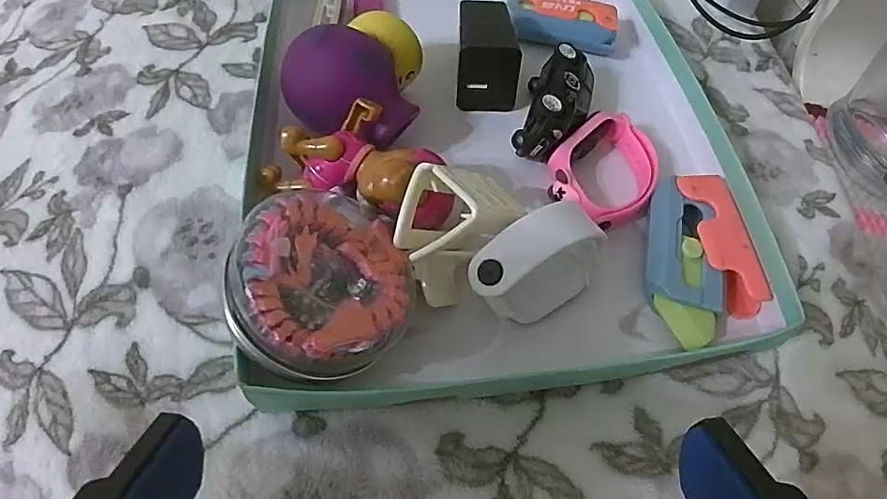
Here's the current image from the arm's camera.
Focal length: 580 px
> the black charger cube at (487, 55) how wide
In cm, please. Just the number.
3.1
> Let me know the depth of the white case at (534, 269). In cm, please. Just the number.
19.9
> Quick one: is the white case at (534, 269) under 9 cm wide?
yes
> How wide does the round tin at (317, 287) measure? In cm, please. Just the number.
6.6
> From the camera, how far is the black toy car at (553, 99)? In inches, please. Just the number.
10.1
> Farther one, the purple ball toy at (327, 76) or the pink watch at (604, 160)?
pink watch
